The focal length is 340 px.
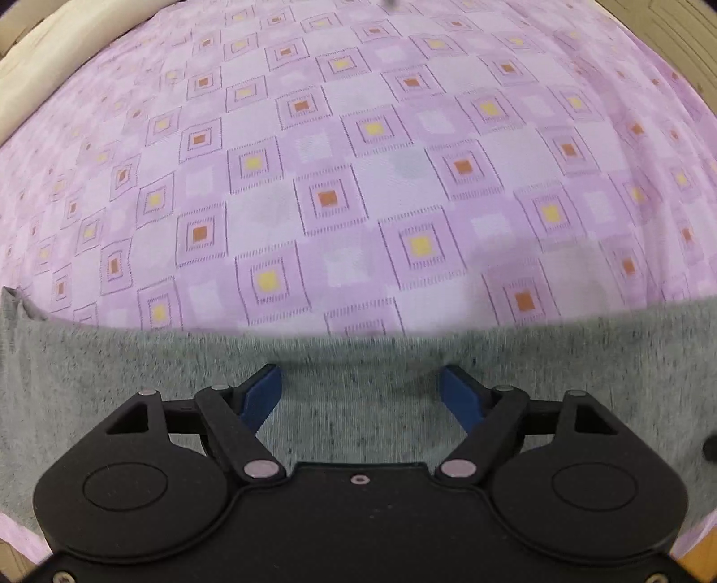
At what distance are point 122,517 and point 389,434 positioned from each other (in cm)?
11.5

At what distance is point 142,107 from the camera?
0.763 feet

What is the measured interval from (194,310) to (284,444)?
82 millimetres

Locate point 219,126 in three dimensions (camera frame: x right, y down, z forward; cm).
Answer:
(-9.8, -12.7, 19.9)

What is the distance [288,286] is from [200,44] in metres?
0.320

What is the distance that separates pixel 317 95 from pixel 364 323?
15.6 cm

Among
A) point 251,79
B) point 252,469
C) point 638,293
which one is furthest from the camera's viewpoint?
point 251,79

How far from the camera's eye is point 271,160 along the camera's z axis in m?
0.182

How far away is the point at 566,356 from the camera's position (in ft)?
0.443

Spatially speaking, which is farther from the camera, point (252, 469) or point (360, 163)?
point (360, 163)

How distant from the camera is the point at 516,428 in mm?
82

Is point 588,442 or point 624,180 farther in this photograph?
point 624,180

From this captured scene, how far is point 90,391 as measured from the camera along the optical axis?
159 millimetres

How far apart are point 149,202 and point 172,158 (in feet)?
0.118

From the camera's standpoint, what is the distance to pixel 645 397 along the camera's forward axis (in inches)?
4.93

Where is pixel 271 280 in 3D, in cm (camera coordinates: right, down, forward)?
(-4.2, -1.4, 16.1)

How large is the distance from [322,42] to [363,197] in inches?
6.88

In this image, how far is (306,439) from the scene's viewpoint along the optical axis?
0.471 feet

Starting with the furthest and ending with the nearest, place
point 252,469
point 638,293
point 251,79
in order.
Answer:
point 251,79
point 638,293
point 252,469

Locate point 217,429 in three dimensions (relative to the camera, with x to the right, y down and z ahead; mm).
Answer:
(-36, 31, 79)

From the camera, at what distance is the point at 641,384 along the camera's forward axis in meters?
0.127

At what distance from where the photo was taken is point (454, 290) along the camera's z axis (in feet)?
0.487

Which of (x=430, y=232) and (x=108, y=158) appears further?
(x=108, y=158)
